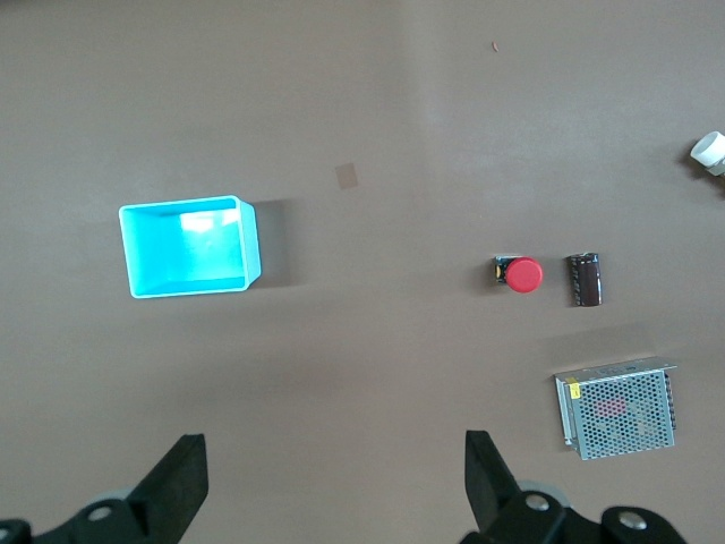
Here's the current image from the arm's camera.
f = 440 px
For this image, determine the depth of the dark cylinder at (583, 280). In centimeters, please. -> 52.5cm
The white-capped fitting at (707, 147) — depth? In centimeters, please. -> 48.4cm
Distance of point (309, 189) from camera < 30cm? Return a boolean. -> False
